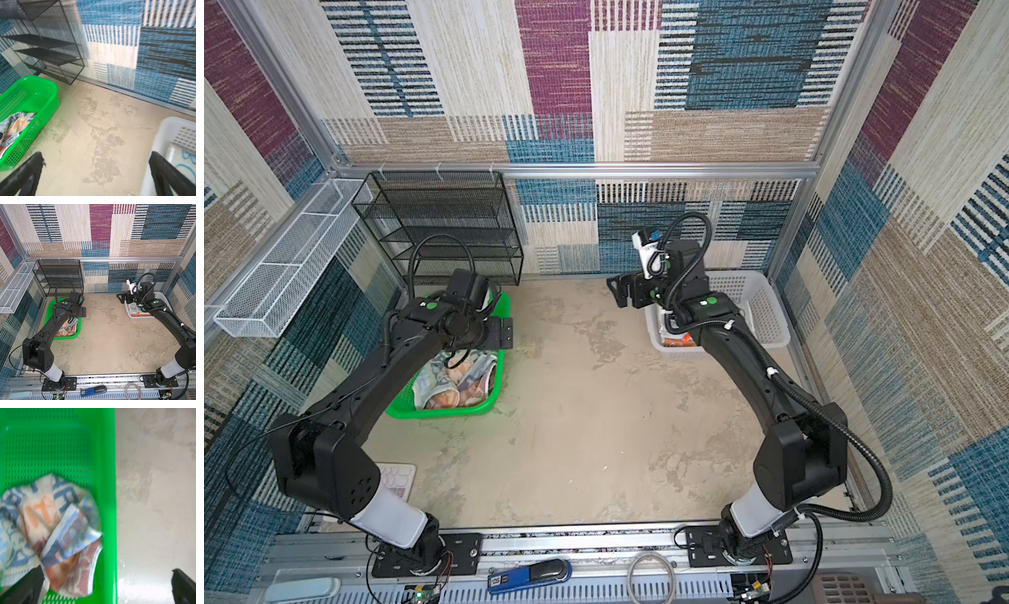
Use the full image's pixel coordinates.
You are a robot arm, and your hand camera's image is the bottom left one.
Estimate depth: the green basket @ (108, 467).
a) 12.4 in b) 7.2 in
b)
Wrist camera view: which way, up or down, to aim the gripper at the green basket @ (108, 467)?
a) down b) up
b)
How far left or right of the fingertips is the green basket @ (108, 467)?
Right 0.2 in.
